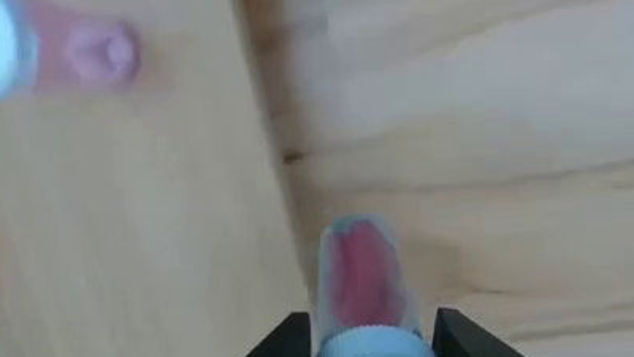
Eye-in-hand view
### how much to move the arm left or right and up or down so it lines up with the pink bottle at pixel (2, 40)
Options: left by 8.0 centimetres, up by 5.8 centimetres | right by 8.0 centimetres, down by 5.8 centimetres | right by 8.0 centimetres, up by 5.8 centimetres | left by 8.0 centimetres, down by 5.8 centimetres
left by 8.0 centimetres, up by 5.8 centimetres

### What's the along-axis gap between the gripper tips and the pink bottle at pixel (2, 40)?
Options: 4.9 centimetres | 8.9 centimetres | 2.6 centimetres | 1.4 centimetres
2.6 centimetres

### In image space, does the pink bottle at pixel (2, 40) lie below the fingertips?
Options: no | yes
no

